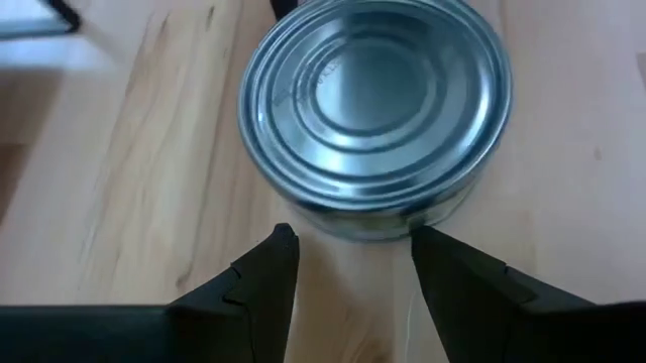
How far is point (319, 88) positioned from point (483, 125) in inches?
1.81

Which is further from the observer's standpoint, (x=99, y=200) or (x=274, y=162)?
(x=99, y=200)

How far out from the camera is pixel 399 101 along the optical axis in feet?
0.295

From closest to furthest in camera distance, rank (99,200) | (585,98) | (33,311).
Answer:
1. (33,311)
2. (585,98)
3. (99,200)

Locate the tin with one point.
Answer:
(373, 102)

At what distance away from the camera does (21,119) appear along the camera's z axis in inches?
6.58

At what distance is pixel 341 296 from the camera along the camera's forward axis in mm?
110

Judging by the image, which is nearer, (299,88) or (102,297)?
(299,88)

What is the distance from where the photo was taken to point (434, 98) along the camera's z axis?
0.088 metres

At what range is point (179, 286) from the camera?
0.399 feet

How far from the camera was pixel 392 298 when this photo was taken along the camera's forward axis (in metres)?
0.107

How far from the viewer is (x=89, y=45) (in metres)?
0.178

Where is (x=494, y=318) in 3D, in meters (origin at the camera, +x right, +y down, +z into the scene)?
(0.033, 0.026, 0.063)

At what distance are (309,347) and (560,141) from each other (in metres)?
0.113

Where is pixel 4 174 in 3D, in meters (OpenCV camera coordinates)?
(-0.154, -0.005, 0.156)

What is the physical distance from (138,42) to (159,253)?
0.383 ft

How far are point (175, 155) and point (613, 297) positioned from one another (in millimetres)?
165

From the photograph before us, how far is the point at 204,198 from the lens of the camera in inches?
5.22
